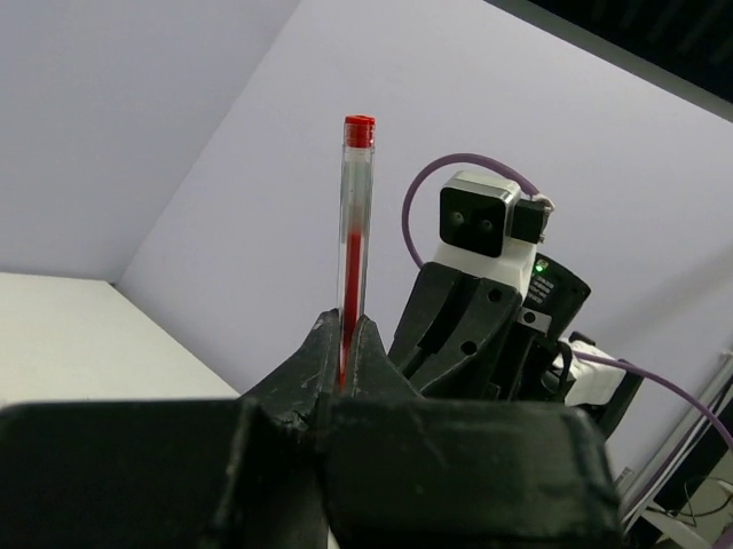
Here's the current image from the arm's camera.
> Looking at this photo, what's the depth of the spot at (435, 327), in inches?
The camera sees the spot at (435, 327) at a depth of 9.2 inches.
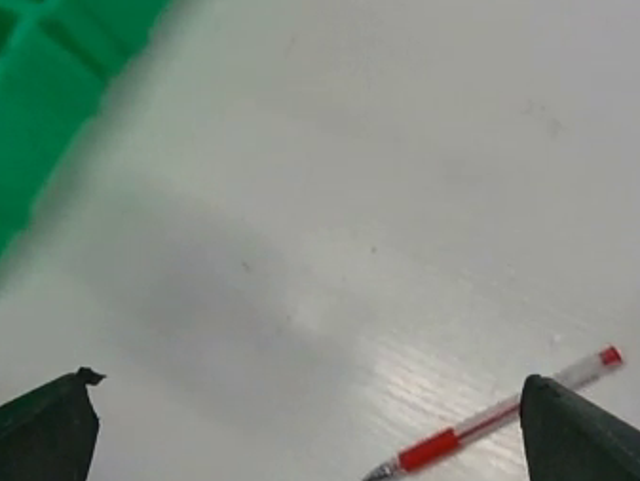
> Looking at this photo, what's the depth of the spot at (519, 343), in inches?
The camera sees the spot at (519, 343) at a depth of 14.1 inches.
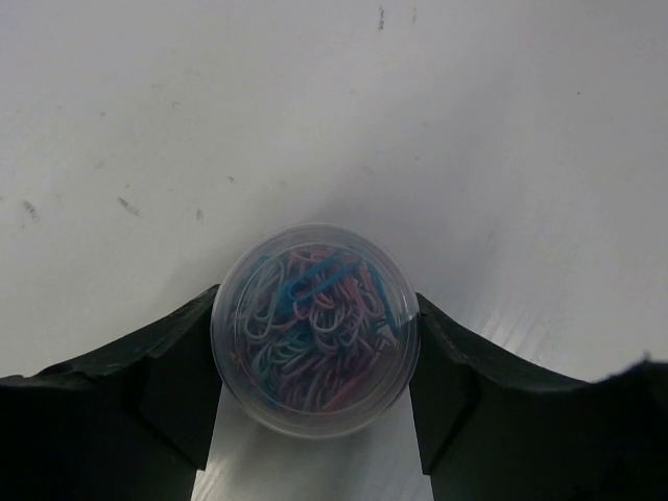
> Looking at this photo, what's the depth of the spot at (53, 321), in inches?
The camera sees the spot at (53, 321) at a depth of 5.9 inches.
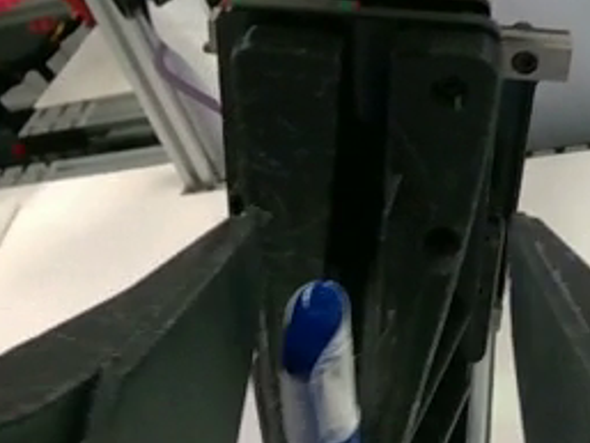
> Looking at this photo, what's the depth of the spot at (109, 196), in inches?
The camera sees the spot at (109, 196) at a depth of 36.8 inches.
